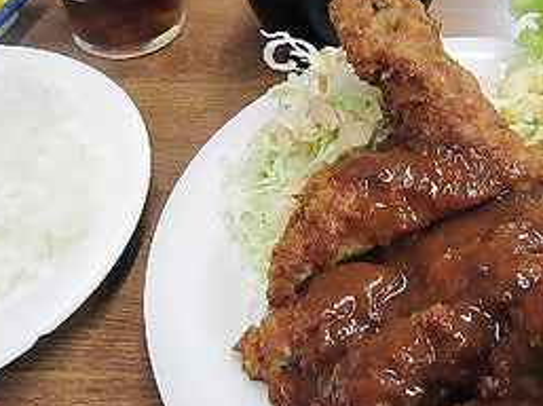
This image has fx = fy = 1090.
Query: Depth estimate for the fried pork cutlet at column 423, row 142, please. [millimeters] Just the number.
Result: 380
